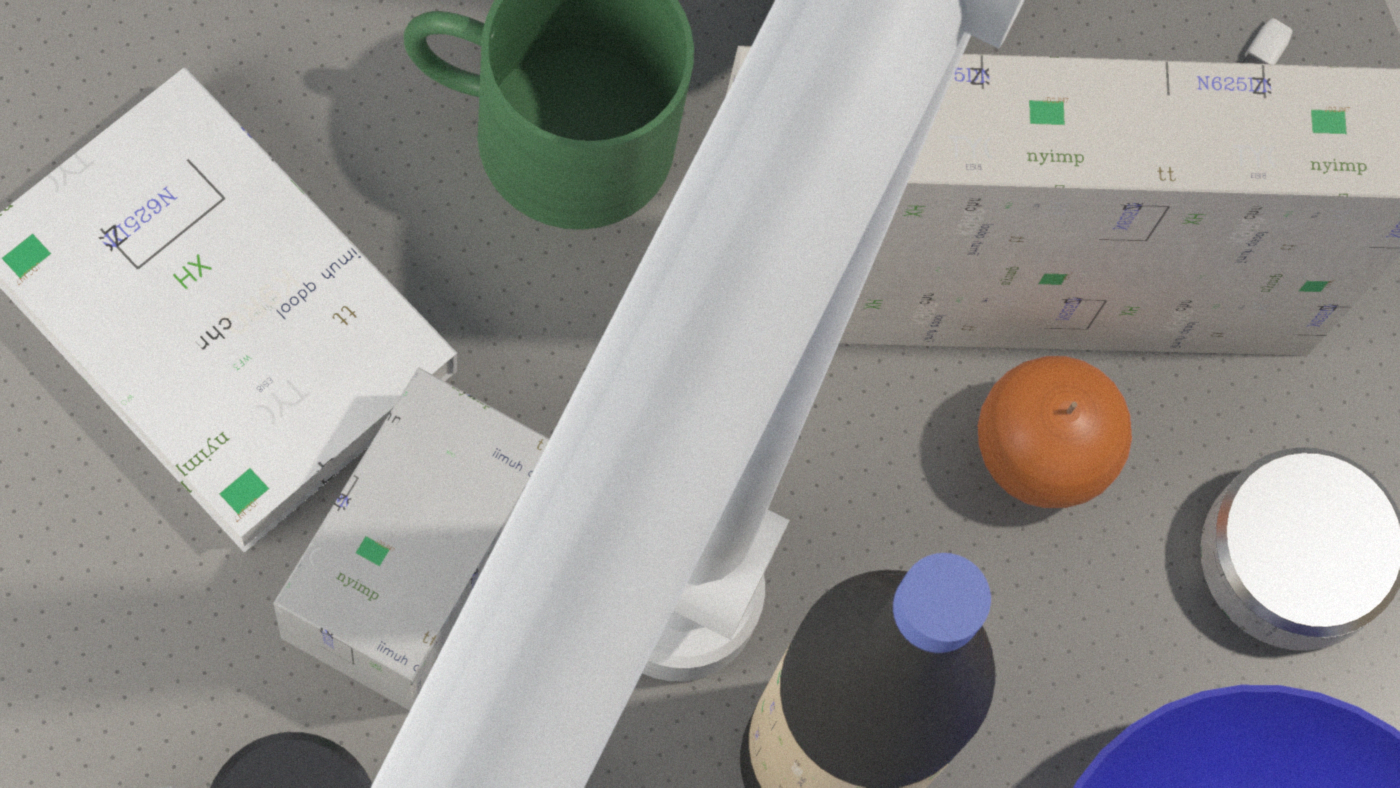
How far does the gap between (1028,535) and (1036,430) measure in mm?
66

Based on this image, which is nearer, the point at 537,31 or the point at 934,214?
the point at 934,214

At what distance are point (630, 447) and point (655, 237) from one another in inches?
2.08

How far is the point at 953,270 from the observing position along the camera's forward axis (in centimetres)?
121.6

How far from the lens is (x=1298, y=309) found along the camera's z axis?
4.150 ft

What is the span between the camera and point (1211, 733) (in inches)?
48.83

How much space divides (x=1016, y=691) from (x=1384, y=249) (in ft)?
0.81

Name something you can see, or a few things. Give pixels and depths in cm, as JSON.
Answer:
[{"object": "bottle", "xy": [877, 682], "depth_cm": 102.8}, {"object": "mug", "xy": [573, 96], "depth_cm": 132.9}]

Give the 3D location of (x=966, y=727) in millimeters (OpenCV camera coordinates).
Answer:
(97, 121, 1061)

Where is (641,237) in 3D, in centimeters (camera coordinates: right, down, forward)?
(-2.6, -7.0, 131.6)

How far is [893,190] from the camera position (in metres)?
0.80

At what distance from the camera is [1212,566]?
4.174ft

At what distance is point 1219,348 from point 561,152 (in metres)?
0.32

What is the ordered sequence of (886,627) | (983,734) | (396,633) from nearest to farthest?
(886,627)
(396,633)
(983,734)

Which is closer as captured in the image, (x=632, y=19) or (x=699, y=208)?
(x=699, y=208)

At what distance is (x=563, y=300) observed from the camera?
1.30 metres

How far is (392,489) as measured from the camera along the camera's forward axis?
1202mm

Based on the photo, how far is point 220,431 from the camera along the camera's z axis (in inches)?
48.95
